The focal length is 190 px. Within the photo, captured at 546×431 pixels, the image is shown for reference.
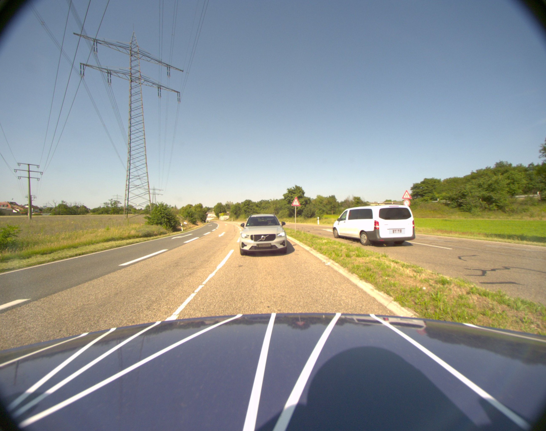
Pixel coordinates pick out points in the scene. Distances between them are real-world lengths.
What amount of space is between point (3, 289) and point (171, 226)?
2332cm

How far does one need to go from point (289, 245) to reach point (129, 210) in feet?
208

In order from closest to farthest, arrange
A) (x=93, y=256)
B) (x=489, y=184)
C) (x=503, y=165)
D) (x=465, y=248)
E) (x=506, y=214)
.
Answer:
(x=465, y=248), (x=93, y=256), (x=506, y=214), (x=489, y=184), (x=503, y=165)

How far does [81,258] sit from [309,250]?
1044 centimetres

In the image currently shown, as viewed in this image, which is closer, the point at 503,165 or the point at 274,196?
the point at 274,196

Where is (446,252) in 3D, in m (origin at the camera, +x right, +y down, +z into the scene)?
(6.76, 1.38, 7.52)

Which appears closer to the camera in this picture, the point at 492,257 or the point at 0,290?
the point at 0,290

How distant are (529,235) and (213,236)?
25.1 meters

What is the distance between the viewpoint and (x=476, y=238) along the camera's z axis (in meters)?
11.7

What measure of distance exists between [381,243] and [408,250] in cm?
155

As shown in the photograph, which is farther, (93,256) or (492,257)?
(93,256)

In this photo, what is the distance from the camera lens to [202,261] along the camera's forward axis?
7.43 meters

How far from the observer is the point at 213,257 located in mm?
7990

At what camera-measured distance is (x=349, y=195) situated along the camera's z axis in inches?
2620

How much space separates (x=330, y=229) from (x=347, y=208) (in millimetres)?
51118

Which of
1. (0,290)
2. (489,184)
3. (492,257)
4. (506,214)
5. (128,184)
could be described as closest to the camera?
(0,290)

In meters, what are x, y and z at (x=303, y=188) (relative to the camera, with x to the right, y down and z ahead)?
(7.38, -7.33, 47.89)

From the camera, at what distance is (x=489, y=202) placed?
4201 cm

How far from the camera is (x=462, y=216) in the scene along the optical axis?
38.8m

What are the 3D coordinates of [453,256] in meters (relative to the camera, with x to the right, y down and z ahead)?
(6.39, 1.39, 6.83)

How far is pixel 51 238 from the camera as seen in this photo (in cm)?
1398

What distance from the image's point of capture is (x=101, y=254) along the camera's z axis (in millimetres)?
9933

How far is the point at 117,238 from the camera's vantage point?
1453 cm
